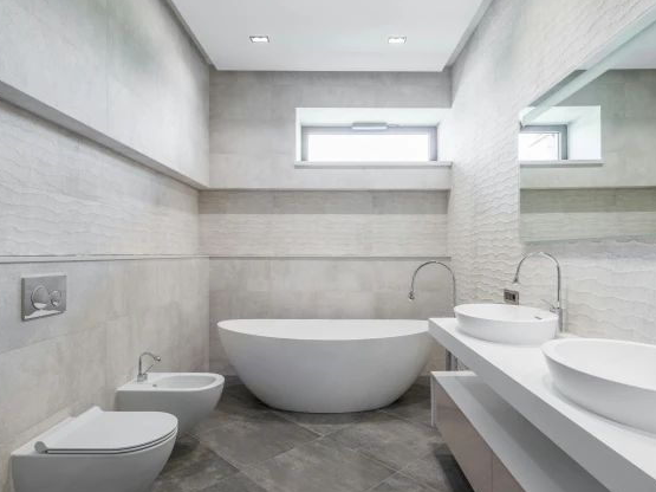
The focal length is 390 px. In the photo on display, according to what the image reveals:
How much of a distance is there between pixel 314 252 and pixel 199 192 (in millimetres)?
1206

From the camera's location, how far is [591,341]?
120 centimetres

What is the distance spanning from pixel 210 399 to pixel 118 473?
2.51 feet

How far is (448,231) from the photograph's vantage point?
3579 mm

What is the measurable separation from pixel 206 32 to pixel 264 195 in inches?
53.5

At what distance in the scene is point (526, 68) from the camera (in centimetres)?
215

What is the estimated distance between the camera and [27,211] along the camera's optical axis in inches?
61.1

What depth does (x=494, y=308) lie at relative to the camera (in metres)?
2.08

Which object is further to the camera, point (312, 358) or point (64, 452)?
point (312, 358)

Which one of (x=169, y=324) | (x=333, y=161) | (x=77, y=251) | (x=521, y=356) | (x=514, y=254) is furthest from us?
(x=333, y=161)

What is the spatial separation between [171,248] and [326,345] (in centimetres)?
143

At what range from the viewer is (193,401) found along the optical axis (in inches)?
83.9

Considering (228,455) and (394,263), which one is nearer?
(228,455)

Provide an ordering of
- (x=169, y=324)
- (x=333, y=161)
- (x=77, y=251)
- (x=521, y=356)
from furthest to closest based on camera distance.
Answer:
(x=333, y=161)
(x=169, y=324)
(x=77, y=251)
(x=521, y=356)

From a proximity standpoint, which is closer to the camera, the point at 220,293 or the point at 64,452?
the point at 64,452

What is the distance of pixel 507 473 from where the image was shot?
4.00 feet

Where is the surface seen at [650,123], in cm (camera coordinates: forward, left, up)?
(134, -111, 42)

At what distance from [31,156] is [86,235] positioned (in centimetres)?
46

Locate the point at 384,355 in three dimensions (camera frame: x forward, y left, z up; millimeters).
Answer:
(2569, -380, -735)

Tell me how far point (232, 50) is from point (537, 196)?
8.30 feet

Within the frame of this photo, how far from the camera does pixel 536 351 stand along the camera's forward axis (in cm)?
145

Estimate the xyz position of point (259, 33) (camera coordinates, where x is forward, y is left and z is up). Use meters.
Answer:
(2.91, 0.50, 1.55)

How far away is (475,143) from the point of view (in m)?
2.91
